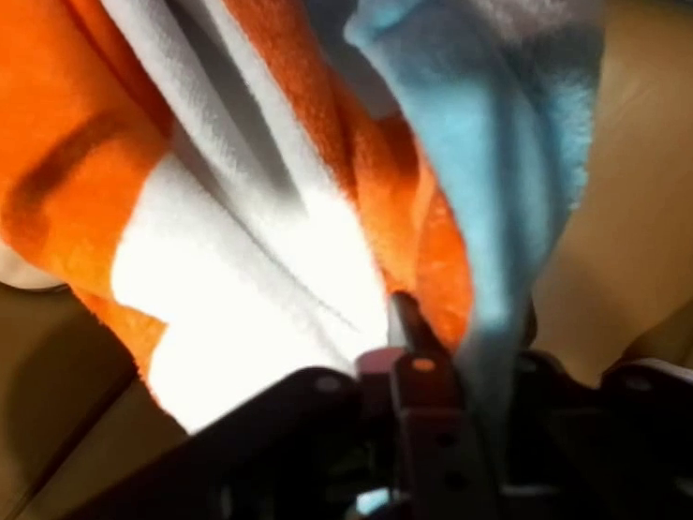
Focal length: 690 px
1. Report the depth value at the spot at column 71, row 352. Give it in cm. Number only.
80.6
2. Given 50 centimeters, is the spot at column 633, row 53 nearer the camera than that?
no
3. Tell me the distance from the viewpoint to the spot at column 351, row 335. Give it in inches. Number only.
7.0
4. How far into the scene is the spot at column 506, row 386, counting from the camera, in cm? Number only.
12.5
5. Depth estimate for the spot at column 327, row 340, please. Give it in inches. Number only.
6.9
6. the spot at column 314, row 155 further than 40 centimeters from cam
no
